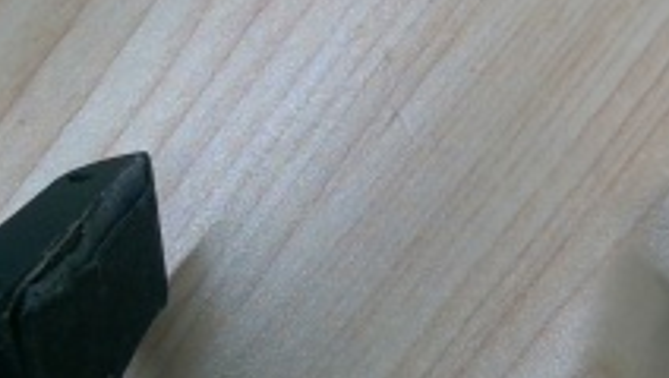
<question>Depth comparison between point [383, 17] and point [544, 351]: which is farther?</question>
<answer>point [383, 17]</answer>
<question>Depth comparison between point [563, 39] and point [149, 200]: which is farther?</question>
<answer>point [563, 39]</answer>
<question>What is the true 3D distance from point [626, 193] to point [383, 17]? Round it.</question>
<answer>around 0.05 m</answer>
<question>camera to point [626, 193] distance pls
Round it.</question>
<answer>around 0.11 m</answer>
